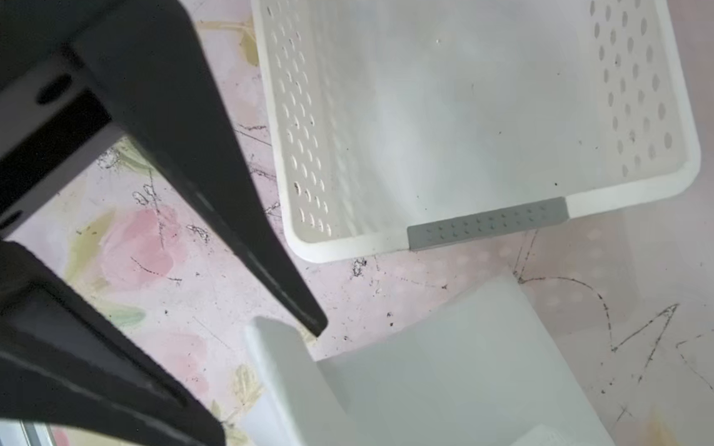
<question>Tell me the distance from the viewpoint to pixel (611,144). (Unit: centimeters) Leave out the unit.</question>
<answer>27.0</answer>
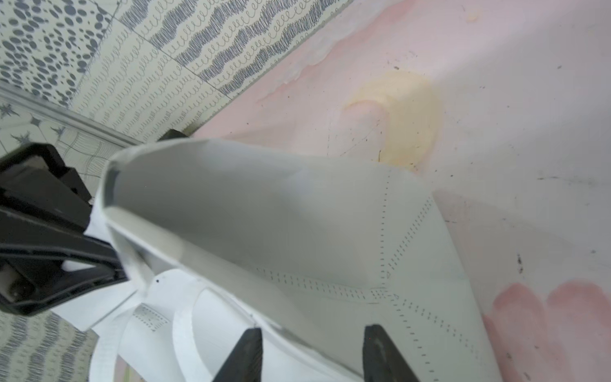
<question>Tell me the distance from the viewpoint to pixel (551,264). (Unit: centimeters) Leave out the unit.</question>
<answer>19.1</answer>
